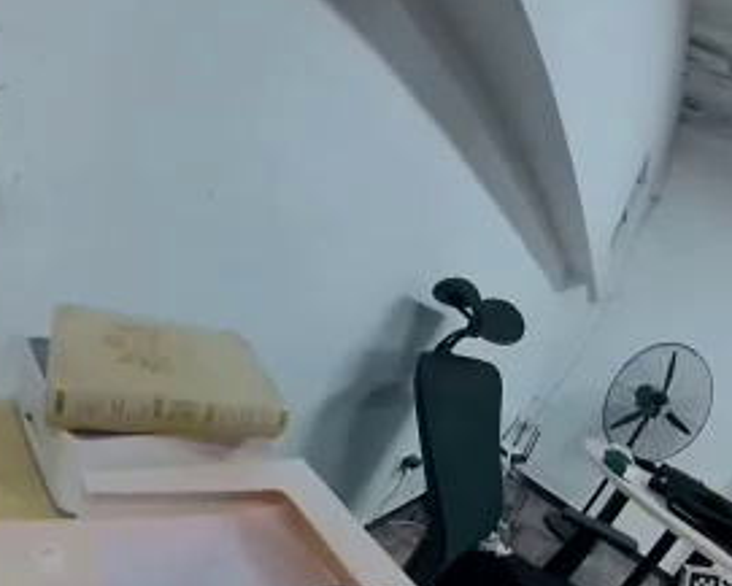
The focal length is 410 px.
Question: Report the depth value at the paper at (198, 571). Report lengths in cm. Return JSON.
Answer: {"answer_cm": 29.6}

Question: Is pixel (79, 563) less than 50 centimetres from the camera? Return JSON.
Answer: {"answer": true}

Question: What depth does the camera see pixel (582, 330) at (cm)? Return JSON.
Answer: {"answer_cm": 275.8}

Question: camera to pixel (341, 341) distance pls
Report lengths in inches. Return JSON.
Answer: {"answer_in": 34.7}

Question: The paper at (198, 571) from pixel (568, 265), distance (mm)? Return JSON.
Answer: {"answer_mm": 2258}

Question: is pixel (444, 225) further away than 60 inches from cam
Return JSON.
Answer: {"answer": false}

